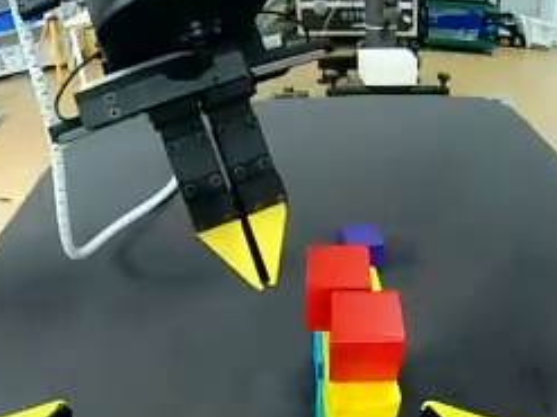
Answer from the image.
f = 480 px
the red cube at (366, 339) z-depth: 18.7 centimetres
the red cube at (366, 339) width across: 3.1 centimetres
